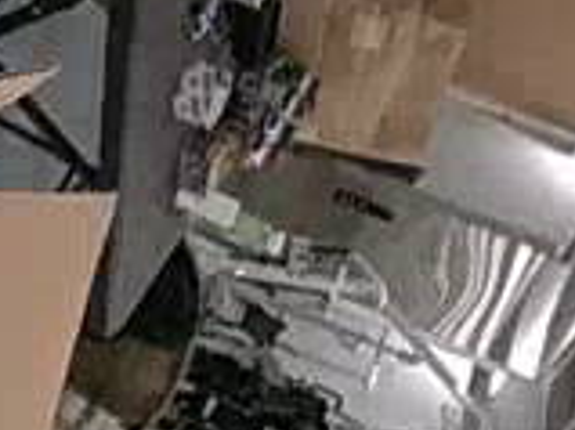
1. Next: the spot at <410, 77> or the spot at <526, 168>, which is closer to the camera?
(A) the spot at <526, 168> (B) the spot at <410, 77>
B
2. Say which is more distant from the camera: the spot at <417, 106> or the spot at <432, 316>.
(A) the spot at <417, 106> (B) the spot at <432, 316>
B
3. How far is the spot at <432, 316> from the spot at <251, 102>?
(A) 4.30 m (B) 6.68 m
A
